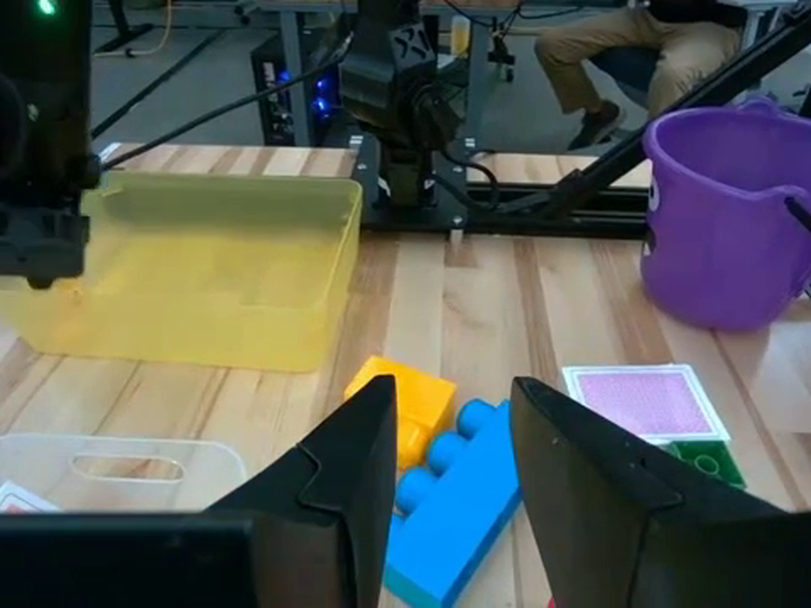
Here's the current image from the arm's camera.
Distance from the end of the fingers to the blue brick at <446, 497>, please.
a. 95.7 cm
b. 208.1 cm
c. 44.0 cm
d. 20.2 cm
d

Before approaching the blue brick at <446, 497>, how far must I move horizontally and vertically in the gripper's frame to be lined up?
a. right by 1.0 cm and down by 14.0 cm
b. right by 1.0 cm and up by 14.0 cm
a

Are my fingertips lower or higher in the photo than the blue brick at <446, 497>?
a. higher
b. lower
a

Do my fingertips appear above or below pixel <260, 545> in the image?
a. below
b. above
b

